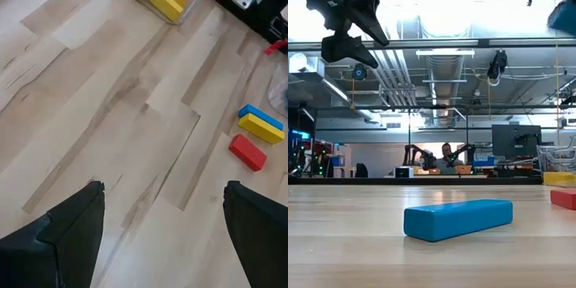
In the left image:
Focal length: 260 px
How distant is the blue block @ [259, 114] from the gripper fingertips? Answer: 388 mm
